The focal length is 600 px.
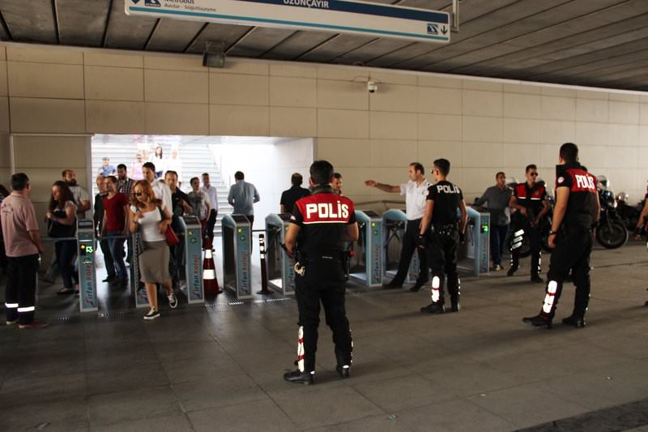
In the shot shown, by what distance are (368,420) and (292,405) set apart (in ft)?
1.91

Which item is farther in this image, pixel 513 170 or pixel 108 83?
pixel 513 170

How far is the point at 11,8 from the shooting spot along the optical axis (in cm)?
748

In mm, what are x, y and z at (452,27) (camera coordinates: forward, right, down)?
(6758, 1445, -2114)

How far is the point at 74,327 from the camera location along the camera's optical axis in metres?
6.55

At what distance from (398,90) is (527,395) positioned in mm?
8272

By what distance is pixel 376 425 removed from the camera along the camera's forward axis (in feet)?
12.9

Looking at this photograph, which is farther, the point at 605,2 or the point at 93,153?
the point at 93,153

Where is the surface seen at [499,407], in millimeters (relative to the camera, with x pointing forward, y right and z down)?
(4195, 1225, 1335)

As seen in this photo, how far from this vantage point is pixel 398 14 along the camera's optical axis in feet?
19.4

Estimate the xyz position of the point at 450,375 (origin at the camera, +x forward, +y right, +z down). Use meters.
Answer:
(4.87, 1.03, 1.29)

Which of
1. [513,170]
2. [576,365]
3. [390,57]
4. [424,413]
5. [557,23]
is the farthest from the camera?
[513,170]

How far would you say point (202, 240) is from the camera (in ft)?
26.2

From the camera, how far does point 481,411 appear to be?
4.13 meters

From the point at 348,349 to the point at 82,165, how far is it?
661cm

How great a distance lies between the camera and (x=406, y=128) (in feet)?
39.1

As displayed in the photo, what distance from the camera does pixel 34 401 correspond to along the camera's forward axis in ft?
14.5

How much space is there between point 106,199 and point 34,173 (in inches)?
84.7

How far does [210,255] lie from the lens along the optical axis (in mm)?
8273

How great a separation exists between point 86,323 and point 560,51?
863cm

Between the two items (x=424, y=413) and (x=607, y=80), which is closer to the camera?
(x=424, y=413)

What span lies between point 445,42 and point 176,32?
4.30 meters

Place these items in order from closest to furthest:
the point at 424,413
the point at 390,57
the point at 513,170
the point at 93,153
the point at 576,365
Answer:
the point at 424,413
the point at 576,365
the point at 390,57
the point at 513,170
the point at 93,153
